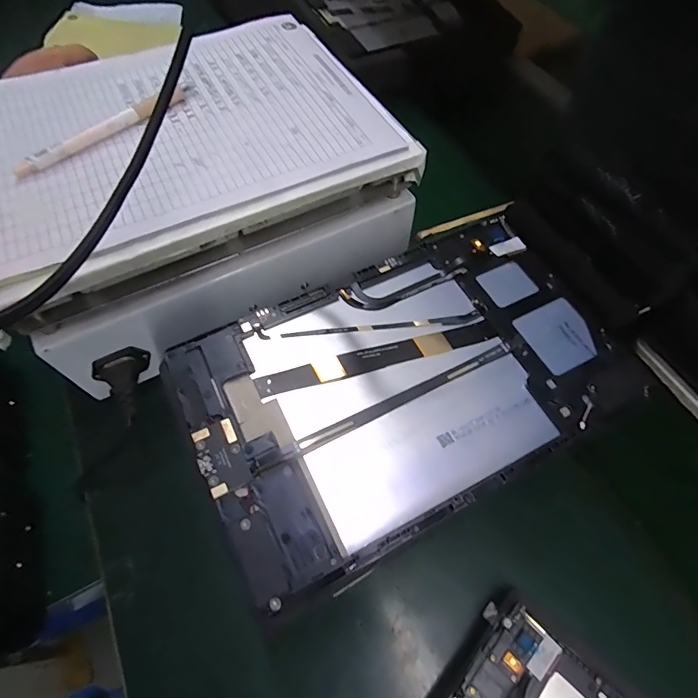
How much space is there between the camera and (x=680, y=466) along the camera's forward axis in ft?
1.127

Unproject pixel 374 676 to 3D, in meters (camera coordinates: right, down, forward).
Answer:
(0.017, 0.220, 0.289)

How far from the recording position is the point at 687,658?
275mm

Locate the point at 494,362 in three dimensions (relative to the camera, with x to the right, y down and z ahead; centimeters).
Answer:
(8.3, 0.8, 24.8)

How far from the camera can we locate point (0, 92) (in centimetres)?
33.0

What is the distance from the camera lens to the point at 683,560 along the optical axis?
1.003 ft

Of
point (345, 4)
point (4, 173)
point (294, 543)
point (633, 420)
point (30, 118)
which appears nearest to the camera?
point (294, 543)

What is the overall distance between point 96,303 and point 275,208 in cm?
13.5

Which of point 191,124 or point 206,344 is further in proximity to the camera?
point 191,124

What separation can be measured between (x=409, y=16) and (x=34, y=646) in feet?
4.142

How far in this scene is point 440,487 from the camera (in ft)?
0.699

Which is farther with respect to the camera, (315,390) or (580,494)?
(580,494)

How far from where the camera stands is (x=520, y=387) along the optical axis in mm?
241

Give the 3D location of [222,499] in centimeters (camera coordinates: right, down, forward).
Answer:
(-6.1, 7.3, 20.9)

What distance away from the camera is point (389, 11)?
62.9 centimetres

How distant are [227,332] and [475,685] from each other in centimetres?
25.6

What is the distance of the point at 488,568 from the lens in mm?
318

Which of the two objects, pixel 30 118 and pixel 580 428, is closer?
pixel 580 428

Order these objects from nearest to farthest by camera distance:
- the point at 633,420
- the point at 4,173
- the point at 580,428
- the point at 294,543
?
the point at 294,543 → the point at 580,428 → the point at 4,173 → the point at 633,420

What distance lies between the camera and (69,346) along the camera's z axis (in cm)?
29.5

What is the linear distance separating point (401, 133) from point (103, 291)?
234mm

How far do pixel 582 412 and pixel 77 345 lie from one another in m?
0.323

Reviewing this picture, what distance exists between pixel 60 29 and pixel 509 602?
954 millimetres
